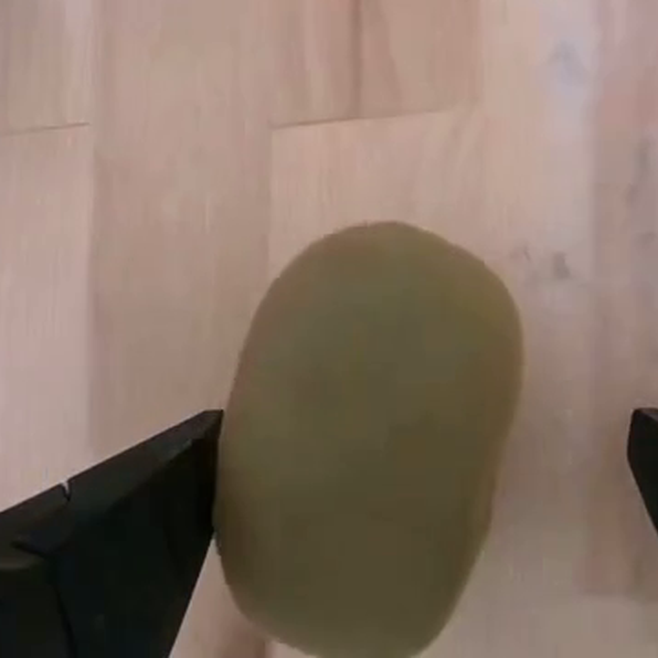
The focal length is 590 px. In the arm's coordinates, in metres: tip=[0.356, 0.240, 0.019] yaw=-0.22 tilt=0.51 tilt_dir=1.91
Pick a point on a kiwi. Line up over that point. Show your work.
Kiwi: at (368, 435)
Spot straight below the gripper: (426, 433)
Offset right in the image: about -0.004 m
Offset up in the image: about 0.002 m
Image right, in the arm's axes = (cos(yaw), sin(yaw)) = (cos(-0.22), sin(-0.22)) = (0.976, -0.218)
Image up, in the arm's axes = (-sin(yaw), cos(yaw)) = (0.218, 0.976)
Move = offset right * image right + offset up * image up = -0.004 * (0.976, -0.218) + 0.002 * (0.218, 0.976) = (-0.003, 0.003) m
Goal = tip + move = (0.356, 0.240) + (-0.003, 0.003) = (0.353, 0.243) m
Distance to move = sqrt((-0.003)^2 + 0.003^2) = 0.004 m
Lined up already (within 0.02 m)? 0.004 < 0.02, so yes
